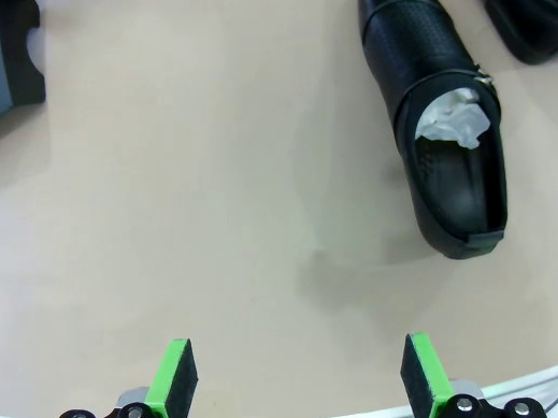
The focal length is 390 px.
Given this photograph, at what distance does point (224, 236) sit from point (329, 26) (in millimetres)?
222

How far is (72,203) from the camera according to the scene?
39.8 centimetres

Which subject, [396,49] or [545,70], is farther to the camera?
[545,70]

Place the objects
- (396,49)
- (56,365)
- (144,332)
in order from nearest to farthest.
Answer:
(396,49), (144,332), (56,365)

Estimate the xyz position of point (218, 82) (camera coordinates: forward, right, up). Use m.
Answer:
(0.361, -0.058, 0.123)

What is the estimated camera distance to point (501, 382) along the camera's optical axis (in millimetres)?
306

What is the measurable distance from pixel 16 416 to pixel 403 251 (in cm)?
58.7

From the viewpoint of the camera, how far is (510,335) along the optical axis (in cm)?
30.6

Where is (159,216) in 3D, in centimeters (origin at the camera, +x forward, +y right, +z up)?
(37.4, -11.8, -0.7)

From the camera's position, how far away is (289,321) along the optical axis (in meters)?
0.348

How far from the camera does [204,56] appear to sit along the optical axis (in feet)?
1.196

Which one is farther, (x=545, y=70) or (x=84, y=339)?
(x=84, y=339)

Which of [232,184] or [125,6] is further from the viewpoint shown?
[125,6]

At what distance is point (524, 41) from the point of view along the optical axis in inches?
10.77

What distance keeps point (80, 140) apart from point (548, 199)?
48.4 centimetres

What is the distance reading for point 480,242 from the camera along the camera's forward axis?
0.761ft

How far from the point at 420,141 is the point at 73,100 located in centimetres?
37.2

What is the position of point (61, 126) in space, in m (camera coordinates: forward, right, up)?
(0.402, -0.253, 0.100)

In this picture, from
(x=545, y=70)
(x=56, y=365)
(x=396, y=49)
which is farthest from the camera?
(x=56, y=365)

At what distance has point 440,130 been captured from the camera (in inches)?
10.93

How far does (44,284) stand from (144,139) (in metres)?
0.220

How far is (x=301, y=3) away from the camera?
0.344 m

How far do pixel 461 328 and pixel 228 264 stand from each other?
0.224 meters
